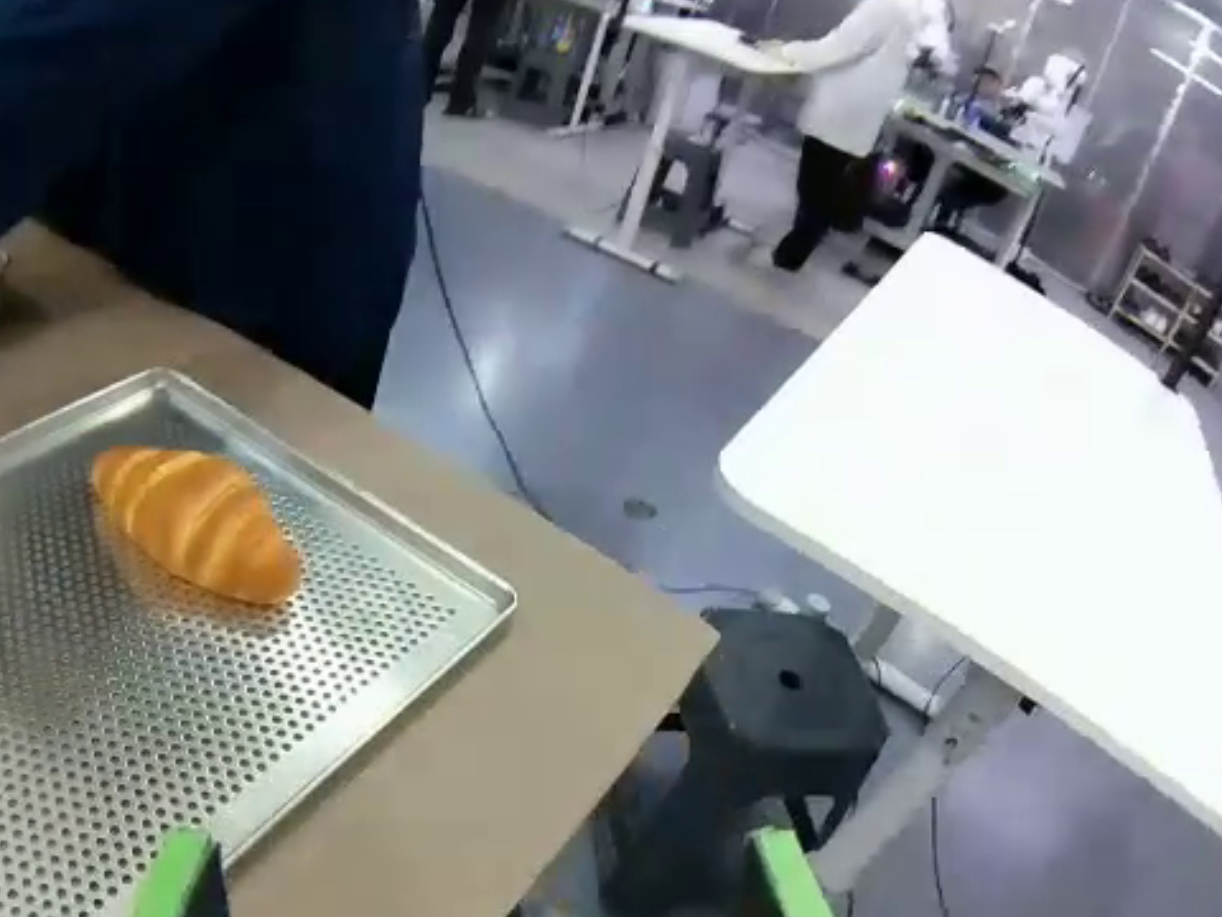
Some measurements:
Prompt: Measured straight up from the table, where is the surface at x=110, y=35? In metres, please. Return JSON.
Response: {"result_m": 0.255}

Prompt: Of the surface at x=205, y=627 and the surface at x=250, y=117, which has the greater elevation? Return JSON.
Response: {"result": "surface at x=250, y=117"}

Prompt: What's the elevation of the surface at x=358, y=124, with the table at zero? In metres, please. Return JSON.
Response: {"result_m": 0.162}

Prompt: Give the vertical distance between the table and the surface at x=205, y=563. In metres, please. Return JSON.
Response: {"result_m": 0.026}

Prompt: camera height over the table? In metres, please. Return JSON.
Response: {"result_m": 0.351}

